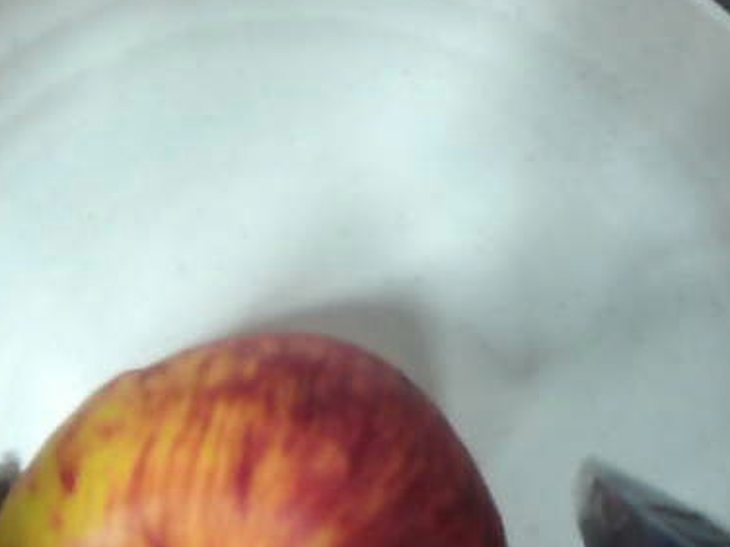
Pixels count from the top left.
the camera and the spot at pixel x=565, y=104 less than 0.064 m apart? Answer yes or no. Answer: no
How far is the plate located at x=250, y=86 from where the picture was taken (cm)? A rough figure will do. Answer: Maybe 15 cm.
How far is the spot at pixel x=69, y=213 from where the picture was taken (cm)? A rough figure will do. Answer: It's roughly 15 cm from the lens.
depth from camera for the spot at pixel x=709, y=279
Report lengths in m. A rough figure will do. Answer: Around 0.15 m.
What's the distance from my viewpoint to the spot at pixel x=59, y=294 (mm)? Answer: Estimated at 147 mm.
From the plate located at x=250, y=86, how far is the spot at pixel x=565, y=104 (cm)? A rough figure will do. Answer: Around 5 cm, point to point.
